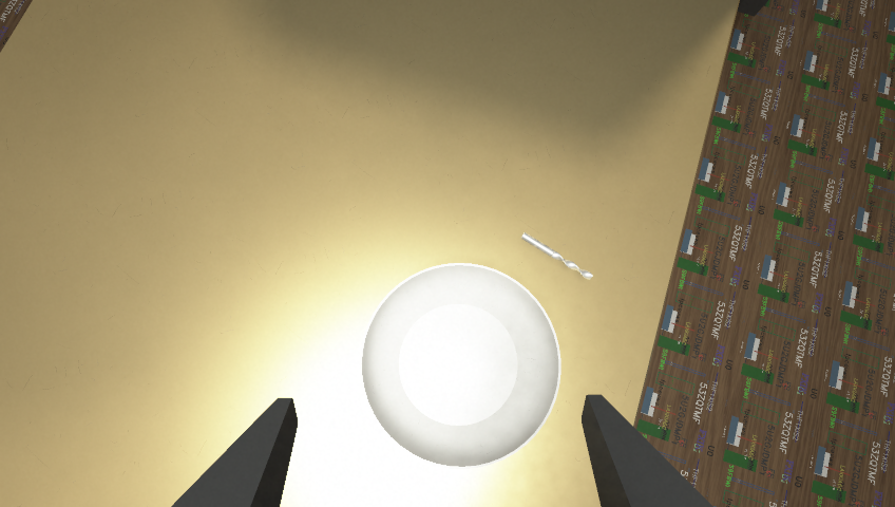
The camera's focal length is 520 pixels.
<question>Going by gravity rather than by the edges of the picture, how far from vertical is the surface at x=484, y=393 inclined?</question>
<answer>~90°</answer>
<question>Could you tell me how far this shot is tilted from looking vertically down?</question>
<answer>~13°</answer>
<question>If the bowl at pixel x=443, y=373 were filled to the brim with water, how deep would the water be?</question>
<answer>~0.056 meters</answer>
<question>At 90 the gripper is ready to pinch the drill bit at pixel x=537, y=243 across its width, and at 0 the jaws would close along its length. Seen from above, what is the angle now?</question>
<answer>~33°</answer>
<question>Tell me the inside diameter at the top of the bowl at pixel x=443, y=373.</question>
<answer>~0.166 meters</answer>
